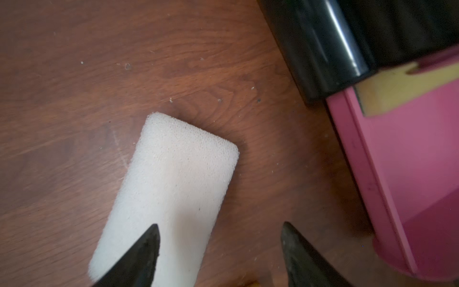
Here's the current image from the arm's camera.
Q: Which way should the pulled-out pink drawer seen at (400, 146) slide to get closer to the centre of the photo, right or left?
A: left
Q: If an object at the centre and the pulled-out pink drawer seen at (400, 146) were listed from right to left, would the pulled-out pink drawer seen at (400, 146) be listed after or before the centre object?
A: before
